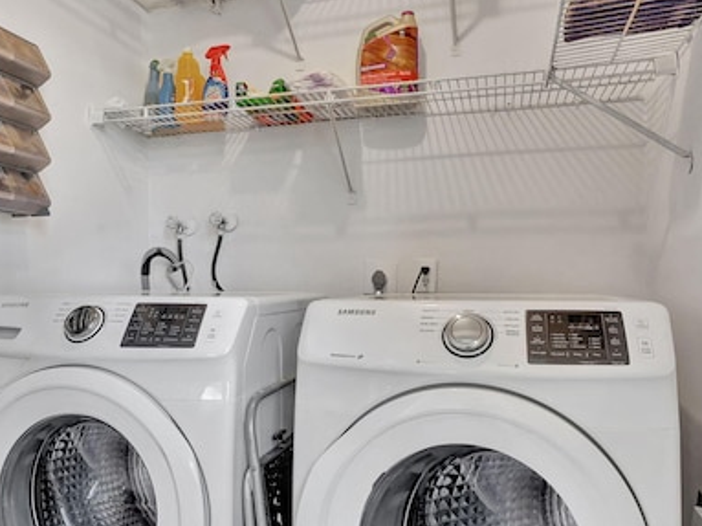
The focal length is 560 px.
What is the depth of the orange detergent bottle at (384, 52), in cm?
172.5
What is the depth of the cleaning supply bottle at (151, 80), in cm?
201.4
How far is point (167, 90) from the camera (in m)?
1.972
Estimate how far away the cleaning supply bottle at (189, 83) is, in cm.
197.2
